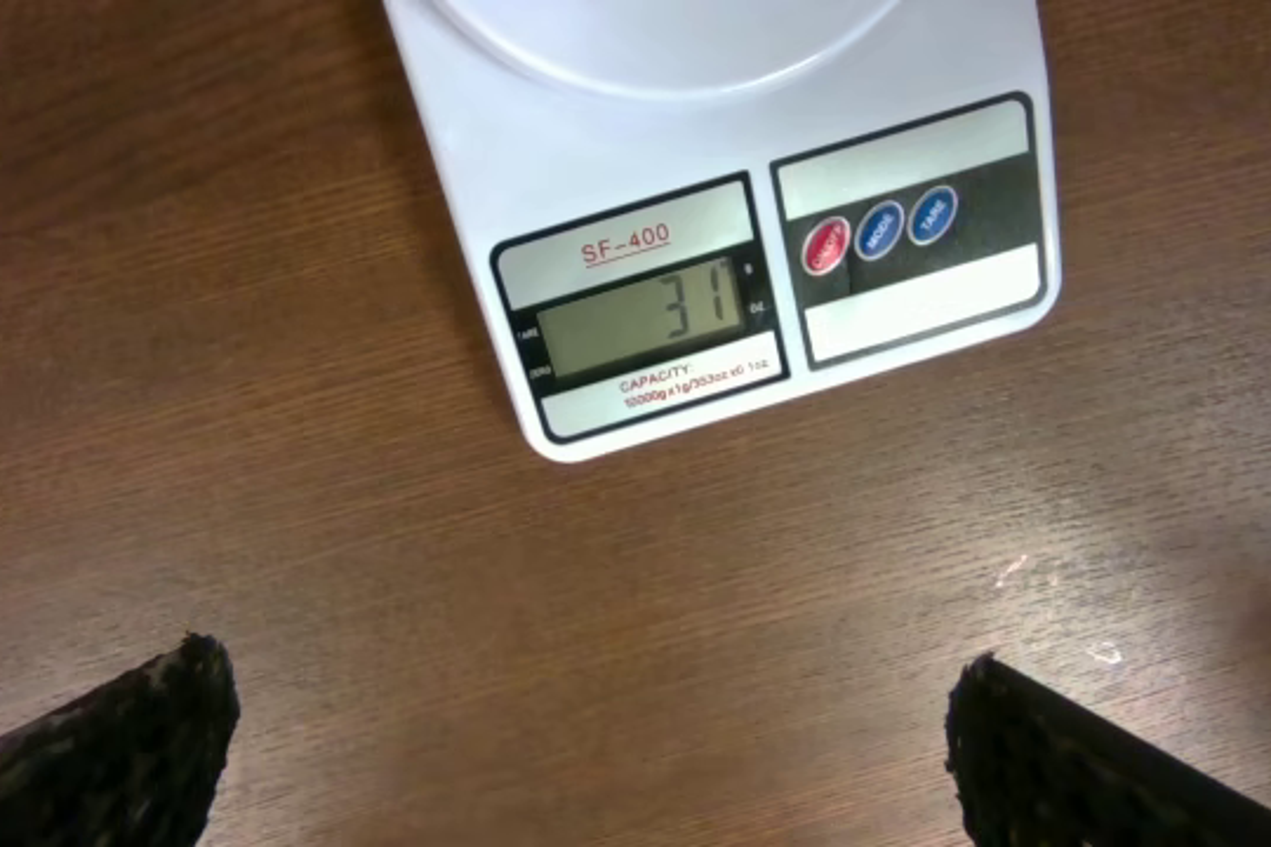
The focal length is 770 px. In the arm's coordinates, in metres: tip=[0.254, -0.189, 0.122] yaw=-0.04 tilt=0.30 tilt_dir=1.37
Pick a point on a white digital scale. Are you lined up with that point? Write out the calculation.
White digital scale: pixel (749, 172)
Going straight down, the gripper lands at: (580, 469)
Error right in the picture ~ 0.041 m
Error up in the picture ~ 0.082 m
Picture right, in the arm's axes = (cos(yaw), sin(yaw)) = (cos(-0.04), sin(-0.04)) = (0.999, -0.040)
Picture up, in the arm's axes = (-sin(yaw), cos(yaw)) = (0.040, 0.999)
Move = error right * picture right + error up * picture up = 0.041 * (0.999, -0.040) + 0.082 * (0.040, 0.999) = (0.044, 0.080) m
Target = tip + move = (0.254, -0.189) + (0.044, 0.080) = (0.298, -0.109) m
Distance to move = sqrt(0.044**2 + 0.080**2) = 0.091 m
Lined up (within 0.02 m)? 0.091 >= 0.02, so no
